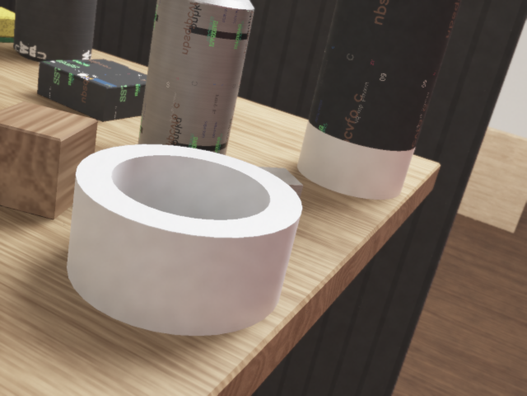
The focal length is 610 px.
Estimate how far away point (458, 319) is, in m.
2.207
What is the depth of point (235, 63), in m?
0.417
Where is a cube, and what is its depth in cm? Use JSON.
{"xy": [42, 157], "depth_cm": 31.8}
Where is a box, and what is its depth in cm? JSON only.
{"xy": [93, 87], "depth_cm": 50.0}
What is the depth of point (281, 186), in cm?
31.3
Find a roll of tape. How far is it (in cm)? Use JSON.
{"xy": [175, 252], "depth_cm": 24.5}
